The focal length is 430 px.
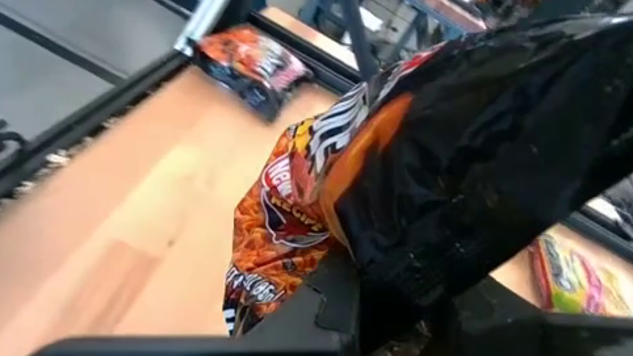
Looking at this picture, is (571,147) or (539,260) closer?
(571,147)

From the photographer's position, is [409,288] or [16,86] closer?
[409,288]

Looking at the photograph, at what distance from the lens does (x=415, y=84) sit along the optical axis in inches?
3.09

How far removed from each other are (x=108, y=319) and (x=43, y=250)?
0.193ft

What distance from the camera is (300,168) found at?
0.108 m

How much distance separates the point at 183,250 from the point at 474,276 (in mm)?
259

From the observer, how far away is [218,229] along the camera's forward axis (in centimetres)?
32.4

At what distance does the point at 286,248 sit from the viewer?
112 millimetres

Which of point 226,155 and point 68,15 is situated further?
point 68,15

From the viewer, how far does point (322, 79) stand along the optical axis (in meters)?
0.584

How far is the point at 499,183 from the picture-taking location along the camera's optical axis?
0.063m

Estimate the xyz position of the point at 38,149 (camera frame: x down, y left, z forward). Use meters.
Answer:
(-0.020, 0.193, 0.298)

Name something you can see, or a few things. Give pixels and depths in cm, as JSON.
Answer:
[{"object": "dark packet", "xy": [386, 272], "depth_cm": 7.4}]

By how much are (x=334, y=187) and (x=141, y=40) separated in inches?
82.01

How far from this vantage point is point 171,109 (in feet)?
1.325

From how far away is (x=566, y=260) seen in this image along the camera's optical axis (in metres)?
0.476

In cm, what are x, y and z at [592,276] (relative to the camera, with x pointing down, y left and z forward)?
(11.2, -31.5, 47.4)

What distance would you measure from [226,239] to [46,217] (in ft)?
0.381
